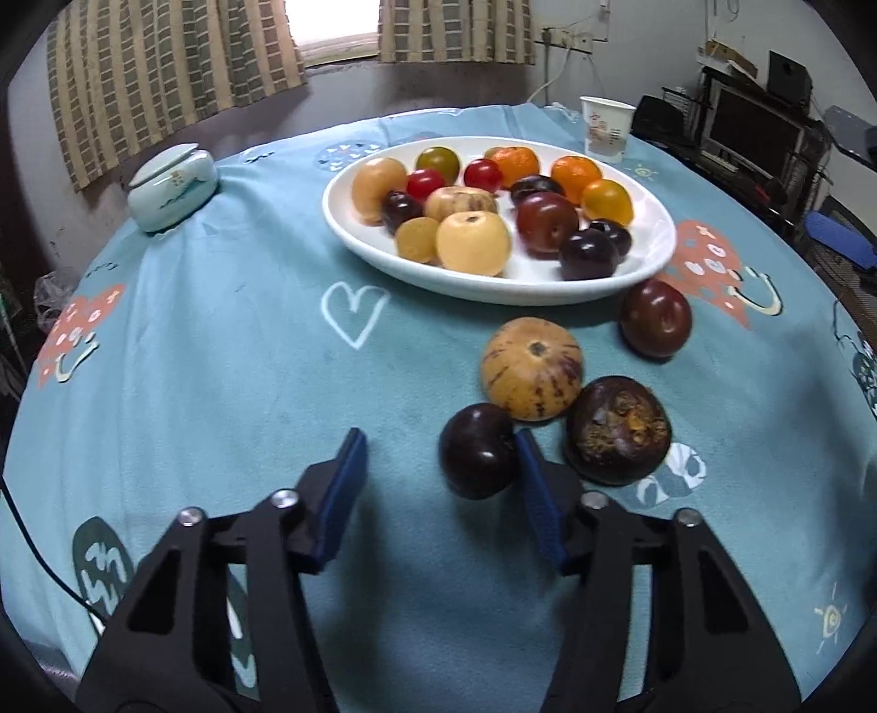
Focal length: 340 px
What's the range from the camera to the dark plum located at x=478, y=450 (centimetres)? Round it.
11 centimetres
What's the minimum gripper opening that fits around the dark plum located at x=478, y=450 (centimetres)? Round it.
3 centimetres
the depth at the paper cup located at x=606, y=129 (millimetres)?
314 millimetres
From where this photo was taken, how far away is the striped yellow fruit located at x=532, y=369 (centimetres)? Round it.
12 centimetres
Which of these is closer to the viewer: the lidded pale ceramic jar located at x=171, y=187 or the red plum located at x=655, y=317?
the red plum
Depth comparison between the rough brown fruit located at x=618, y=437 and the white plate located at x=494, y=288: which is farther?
the white plate
